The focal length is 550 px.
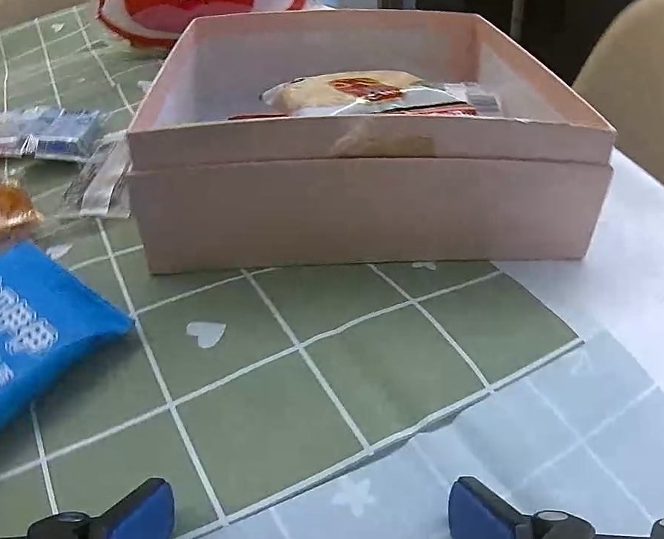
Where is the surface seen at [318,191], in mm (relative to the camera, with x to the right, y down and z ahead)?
(-5, -31, 217)

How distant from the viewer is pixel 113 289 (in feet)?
0.747

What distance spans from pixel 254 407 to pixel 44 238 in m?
0.163

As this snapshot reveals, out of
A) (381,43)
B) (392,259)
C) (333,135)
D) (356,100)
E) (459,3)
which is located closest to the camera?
(333,135)

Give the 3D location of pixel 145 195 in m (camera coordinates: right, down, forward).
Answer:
(-0.073, -0.031, 0.211)

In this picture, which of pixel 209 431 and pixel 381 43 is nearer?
pixel 209 431

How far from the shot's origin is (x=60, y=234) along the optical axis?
266 millimetres

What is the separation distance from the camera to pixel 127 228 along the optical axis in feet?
0.873

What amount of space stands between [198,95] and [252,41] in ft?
0.173

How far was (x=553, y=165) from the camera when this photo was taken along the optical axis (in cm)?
21.5

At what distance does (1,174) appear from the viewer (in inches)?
12.94

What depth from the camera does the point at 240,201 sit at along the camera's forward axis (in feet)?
0.712

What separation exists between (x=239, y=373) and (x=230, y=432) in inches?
0.98

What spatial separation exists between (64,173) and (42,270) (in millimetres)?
134

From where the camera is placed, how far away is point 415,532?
14.8cm

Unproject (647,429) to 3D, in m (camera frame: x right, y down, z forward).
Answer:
(0.115, 0.054, 0.173)

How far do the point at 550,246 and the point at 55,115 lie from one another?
326mm

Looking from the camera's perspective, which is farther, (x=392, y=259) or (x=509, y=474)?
(x=392, y=259)

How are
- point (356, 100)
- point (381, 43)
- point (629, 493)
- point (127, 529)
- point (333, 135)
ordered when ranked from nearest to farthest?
point (127, 529) < point (629, 493) < point (333, 135) < point (356, 100) < point (381, 43)

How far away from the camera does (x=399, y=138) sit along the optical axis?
0.206 metres

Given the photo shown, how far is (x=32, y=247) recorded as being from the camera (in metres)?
0.220

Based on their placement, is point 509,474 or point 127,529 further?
point 509,474

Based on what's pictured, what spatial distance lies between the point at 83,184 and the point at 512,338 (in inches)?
9.55
